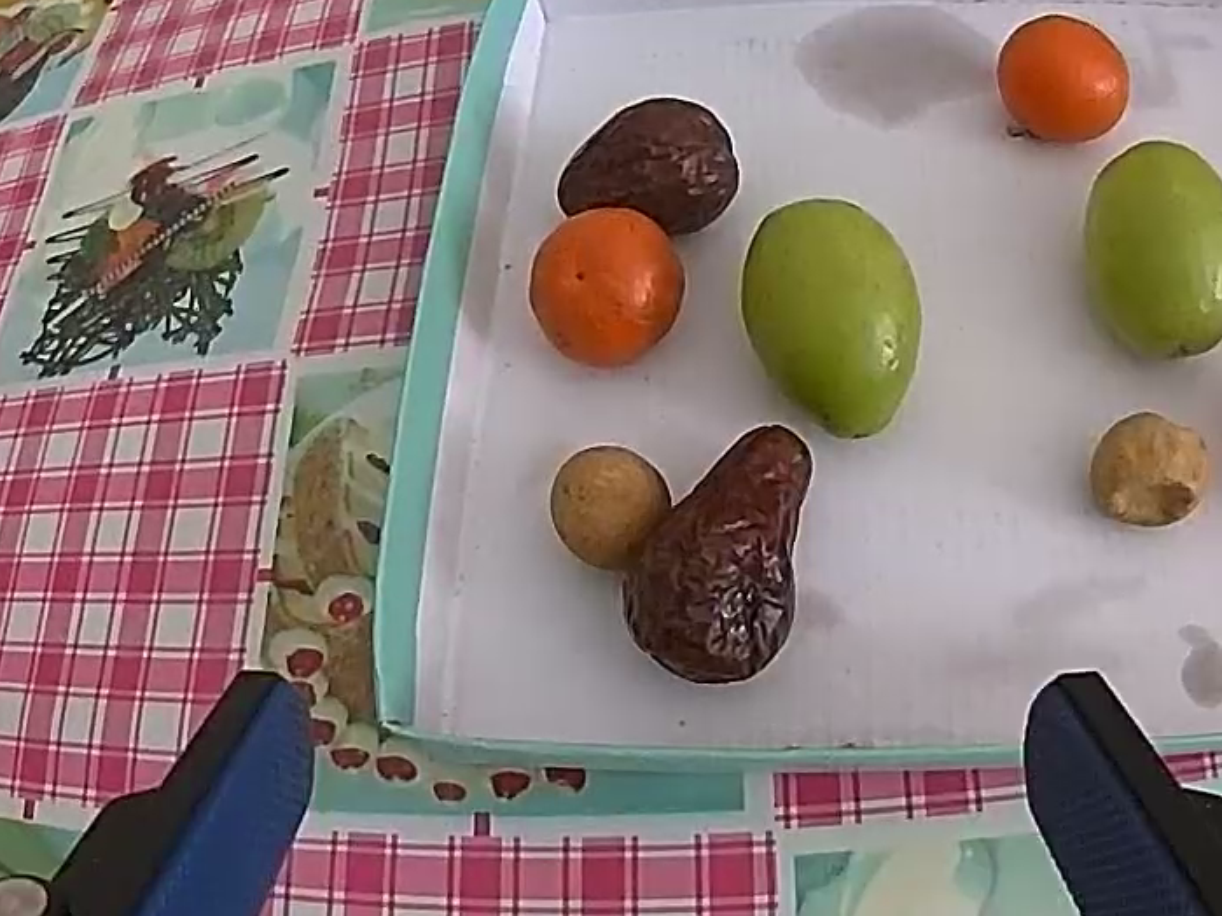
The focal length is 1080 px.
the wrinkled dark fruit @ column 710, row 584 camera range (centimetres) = 19.9
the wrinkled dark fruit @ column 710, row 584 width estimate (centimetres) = 3.0
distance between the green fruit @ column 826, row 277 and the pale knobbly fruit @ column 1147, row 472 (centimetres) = 7.9
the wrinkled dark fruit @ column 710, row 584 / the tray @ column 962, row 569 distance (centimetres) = 5.9
